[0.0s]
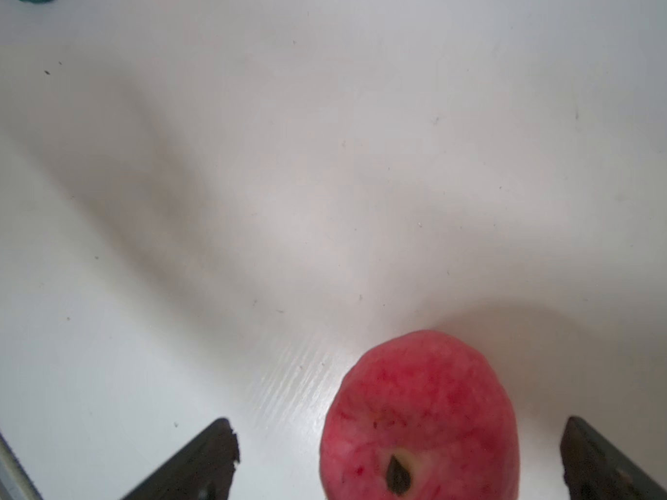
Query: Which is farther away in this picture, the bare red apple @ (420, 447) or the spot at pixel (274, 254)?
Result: the spot at pixel (274, 254)
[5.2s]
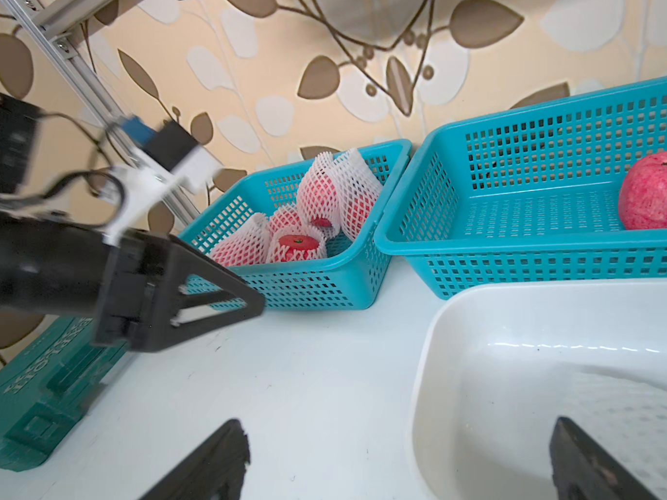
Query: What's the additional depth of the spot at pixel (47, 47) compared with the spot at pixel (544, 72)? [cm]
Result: 32.9cm
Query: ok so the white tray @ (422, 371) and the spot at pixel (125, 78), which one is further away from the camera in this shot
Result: the spot at pixel (125, 78)
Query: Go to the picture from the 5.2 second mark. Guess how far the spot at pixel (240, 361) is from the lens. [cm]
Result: 43.4cm
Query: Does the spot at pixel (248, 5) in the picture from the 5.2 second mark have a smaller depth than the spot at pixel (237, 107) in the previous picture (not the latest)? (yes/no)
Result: no
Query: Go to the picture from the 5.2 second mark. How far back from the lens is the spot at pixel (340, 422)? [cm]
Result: 30.3cm
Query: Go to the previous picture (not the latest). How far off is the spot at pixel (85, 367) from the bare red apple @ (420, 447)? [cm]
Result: 23.9cm
